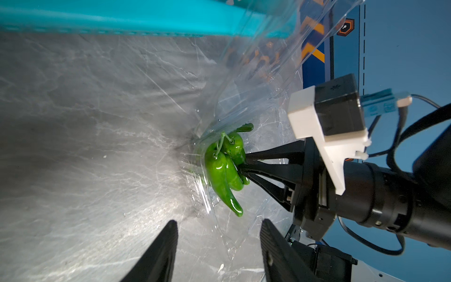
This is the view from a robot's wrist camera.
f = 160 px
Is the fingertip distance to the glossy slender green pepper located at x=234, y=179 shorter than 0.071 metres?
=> no
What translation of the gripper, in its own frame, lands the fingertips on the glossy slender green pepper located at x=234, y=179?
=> right 0.018 metres; down 0.054 metres; forward 0.104 metres
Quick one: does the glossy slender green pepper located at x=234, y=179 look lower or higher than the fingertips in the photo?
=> higher
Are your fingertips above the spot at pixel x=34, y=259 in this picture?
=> yes
